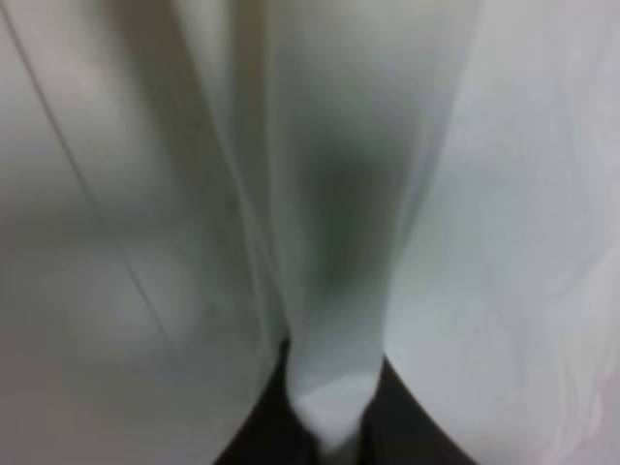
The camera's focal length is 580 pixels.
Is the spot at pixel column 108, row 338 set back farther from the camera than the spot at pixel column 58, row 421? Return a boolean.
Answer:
True
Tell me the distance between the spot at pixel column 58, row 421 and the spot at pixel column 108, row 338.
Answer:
Straight line: 4.6 centimetres.
